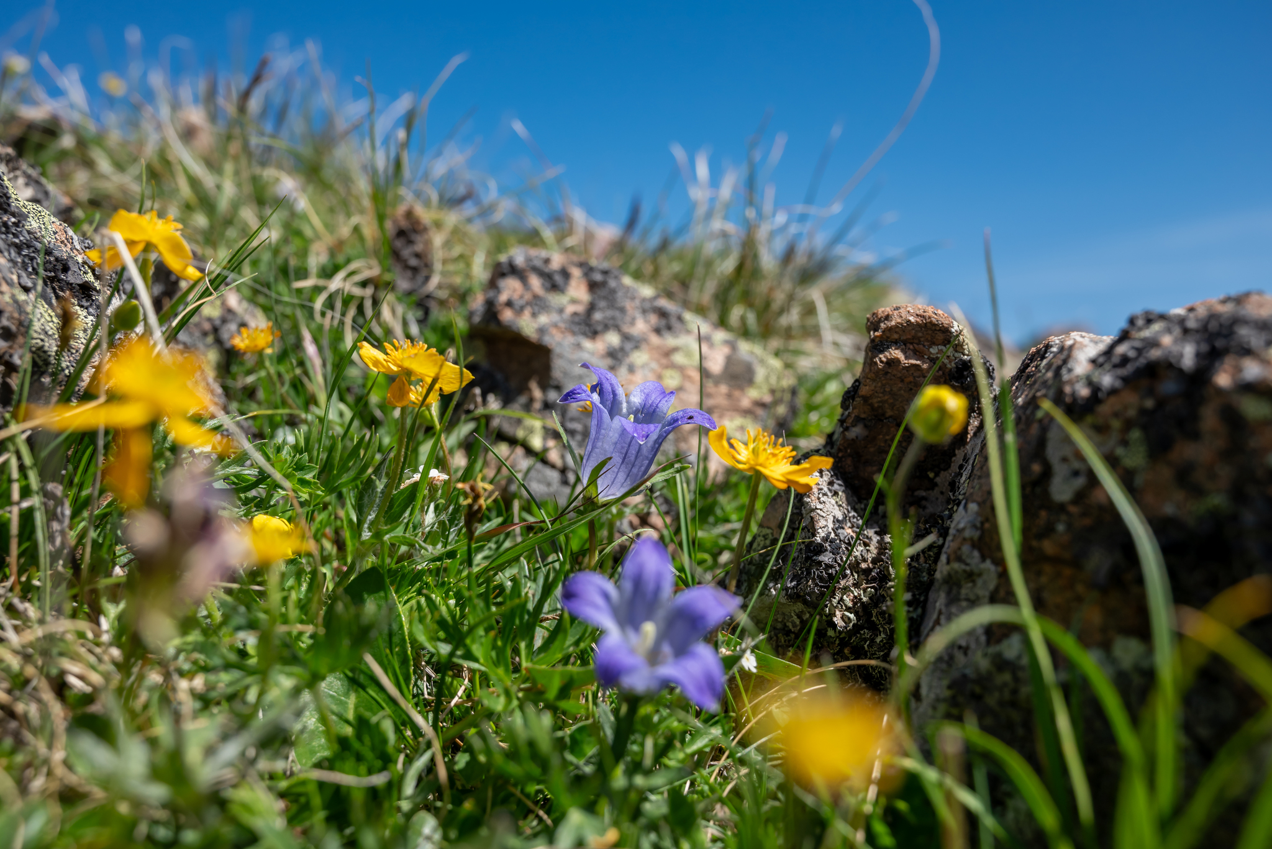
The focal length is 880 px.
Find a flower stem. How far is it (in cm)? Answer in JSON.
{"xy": [901, 546], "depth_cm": 16.8}
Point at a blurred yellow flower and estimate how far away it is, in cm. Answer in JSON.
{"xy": [143, 397], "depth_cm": 15.5}
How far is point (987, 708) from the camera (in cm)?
17.1
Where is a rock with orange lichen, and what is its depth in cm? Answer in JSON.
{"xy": [846, 503], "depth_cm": 25.2}
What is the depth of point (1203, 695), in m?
0.149
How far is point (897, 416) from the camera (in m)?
0.258
